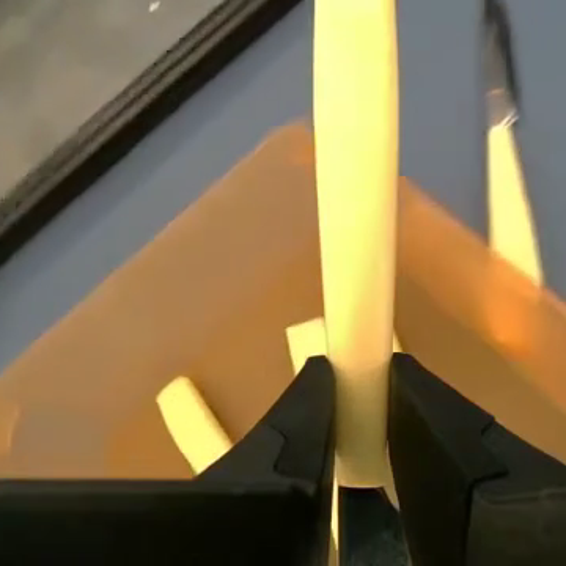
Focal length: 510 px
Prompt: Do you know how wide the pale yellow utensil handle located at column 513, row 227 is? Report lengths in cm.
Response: 1.7 cm

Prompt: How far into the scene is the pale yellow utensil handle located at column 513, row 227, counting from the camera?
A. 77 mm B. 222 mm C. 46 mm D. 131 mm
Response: B. 222 mm

